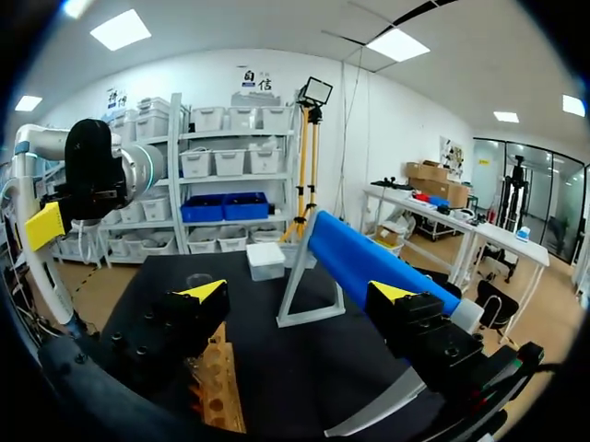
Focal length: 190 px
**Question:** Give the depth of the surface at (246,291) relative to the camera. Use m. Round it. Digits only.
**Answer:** 0.50

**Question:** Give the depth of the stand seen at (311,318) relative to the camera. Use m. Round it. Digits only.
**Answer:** 0.40

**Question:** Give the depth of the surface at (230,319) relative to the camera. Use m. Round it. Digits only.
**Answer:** 0.40

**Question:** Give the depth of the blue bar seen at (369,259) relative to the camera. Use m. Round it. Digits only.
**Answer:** 0.19

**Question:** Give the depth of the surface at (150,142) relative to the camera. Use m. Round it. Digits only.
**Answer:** 1.34

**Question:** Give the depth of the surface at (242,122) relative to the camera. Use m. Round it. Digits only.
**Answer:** 1.60

